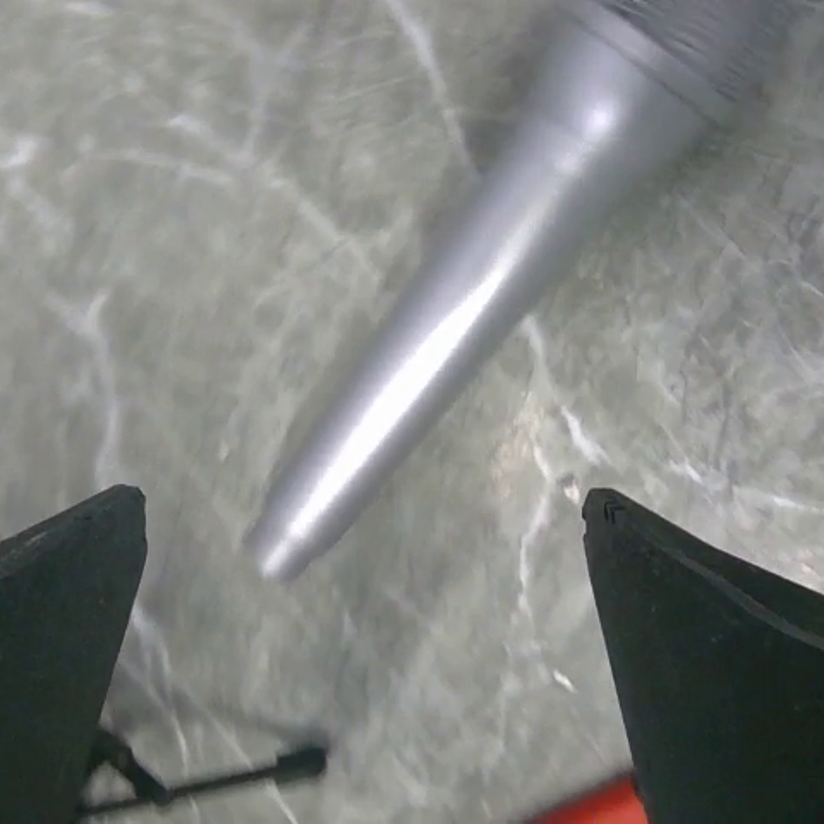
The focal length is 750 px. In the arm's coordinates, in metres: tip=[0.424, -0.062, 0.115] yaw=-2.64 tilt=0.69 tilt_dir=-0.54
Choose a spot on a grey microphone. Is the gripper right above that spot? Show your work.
Grey microphone: at (651, 60)
Spot straight below the gripper: (500, 379)
Gap right in the picture ~ 0.040 m
Gap up in the picture ~ 0.092 m
Picture right, in the arm's axes = (cos(yaw), sin(yaw)) = (cos(-2.64), sin(-2.64)) = (-0.877, -0.481)
Picture up, in the arm's axes = (-sin(yaw), cos(yaw)) = (0.481, -0.877)
Move = gap right * picture right + gap up * picture up = 0.040 * (-0.877, -0.481) + 0.092 * (0.481, -0.877) = (0.009, -0.100) m
New position = tip + move = (0.424, -0.062) + (0.009, -0.100) = (0.433, -0.162) m
Length of the move = sqrt(0.009**2 + (-0.100)**2) = 0.100 m
Lined up (within 0.02 m)? 0.100 >= 0.02, so no
